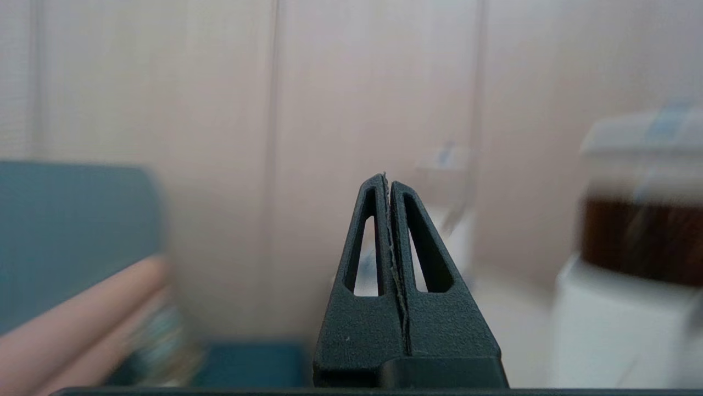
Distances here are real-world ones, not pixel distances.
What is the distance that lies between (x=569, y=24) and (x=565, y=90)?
29.7cm

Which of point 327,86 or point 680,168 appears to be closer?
point 680,168

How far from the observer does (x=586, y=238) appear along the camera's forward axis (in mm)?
559

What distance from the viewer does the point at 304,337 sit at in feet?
5.505

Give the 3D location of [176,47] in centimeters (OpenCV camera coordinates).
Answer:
(-77.0, -66.1, 155.5)

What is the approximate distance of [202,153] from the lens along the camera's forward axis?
159.1cm

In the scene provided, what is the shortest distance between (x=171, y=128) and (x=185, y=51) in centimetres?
34.1

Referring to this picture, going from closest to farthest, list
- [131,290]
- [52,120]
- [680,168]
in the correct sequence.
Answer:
[680,168] < [131,290] < [52,120]

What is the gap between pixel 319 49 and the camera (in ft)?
5.340

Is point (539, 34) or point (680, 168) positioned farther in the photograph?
point (539, 34)

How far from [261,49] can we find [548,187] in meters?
1.445

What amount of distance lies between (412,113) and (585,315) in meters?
1.294

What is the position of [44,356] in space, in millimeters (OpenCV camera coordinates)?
(-588, 302, 674)

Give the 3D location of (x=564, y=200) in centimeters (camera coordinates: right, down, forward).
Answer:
(95.6, 0.7, 161.6)

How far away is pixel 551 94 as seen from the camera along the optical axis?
1.650m

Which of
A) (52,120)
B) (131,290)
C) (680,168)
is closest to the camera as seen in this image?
(680,168)

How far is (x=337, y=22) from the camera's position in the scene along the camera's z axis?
5.337ft

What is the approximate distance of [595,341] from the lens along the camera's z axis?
19.34 inches

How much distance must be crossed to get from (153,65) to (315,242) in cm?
105.1

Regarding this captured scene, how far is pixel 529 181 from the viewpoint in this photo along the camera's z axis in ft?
5.359

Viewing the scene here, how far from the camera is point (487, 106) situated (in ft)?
5.470

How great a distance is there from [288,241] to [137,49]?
1057 millimetres
